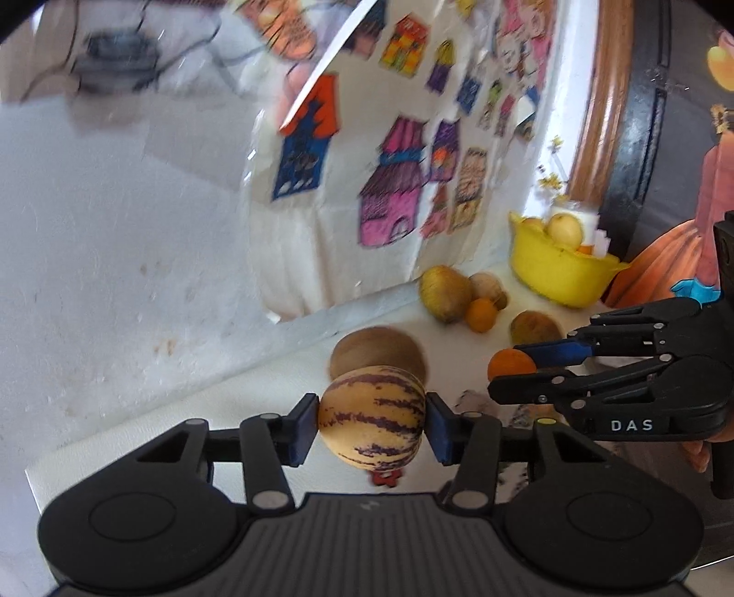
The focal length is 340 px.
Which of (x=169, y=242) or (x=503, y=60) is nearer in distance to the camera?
(x=169, y=242)

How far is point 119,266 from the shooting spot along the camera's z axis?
13.1 cm

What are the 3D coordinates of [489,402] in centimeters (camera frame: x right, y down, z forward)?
(9.5, 6.7, 25.4)

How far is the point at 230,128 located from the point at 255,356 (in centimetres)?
15.3

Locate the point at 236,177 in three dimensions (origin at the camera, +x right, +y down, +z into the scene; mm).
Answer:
(-71, -75, 160)

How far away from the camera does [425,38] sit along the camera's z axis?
186 millimetres

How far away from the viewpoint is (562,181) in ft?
1.75

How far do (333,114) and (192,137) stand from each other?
0.09 metres

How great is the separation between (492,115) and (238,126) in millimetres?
310

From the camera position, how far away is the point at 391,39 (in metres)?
0.17

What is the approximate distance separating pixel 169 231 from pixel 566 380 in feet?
0.72

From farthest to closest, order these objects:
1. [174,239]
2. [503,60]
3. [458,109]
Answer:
[503,60] → [458,109] → [174,239]

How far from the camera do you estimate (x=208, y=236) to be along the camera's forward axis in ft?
0.54

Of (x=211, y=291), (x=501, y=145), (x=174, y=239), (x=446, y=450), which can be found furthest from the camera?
(x=501, y=145)

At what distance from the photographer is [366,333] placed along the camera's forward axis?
21.8 cm

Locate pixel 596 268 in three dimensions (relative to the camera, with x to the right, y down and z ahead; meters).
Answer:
(0.319, -0.068, 0.399)

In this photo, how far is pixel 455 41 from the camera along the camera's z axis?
8.28 inches

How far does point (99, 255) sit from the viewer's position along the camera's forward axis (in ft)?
0.39

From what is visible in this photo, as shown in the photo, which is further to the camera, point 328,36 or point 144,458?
point 328,36

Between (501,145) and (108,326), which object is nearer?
(108,326)

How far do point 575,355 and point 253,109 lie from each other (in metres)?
0.24

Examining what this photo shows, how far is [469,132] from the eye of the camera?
0.31 m

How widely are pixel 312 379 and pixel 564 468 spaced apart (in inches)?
7.50
